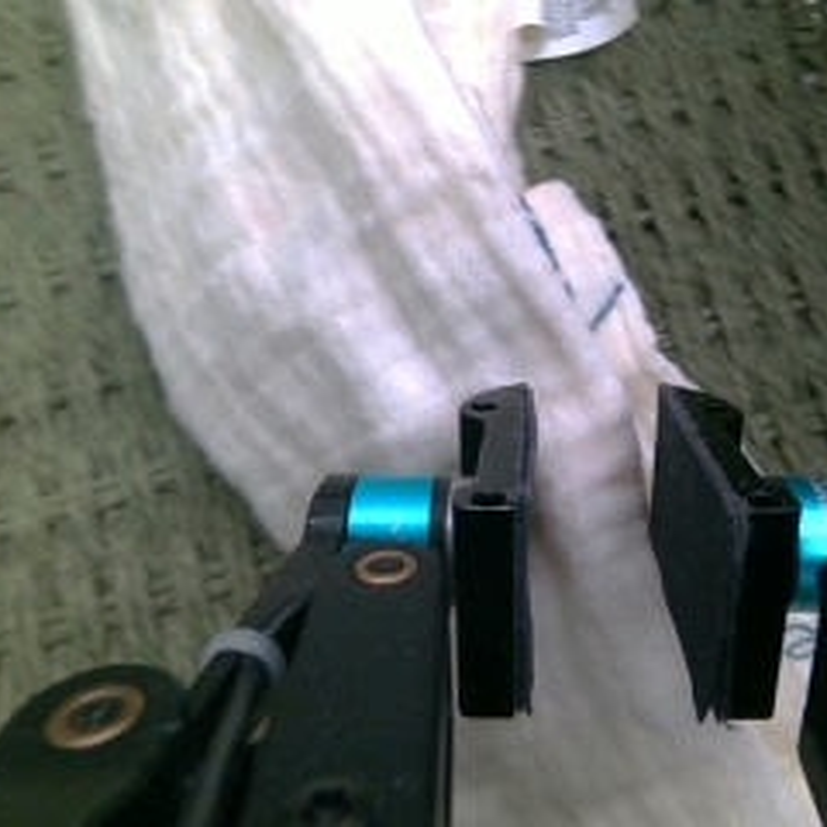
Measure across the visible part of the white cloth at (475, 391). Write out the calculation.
Actual size ≈ 7.7 cm
Edge pixels: (248, 498), (641, 314)
Apparent size = √((641 - 248)² + (498 - 314)²) = 434 px
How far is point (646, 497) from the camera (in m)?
0.117
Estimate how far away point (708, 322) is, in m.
0.157
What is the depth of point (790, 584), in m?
0.077
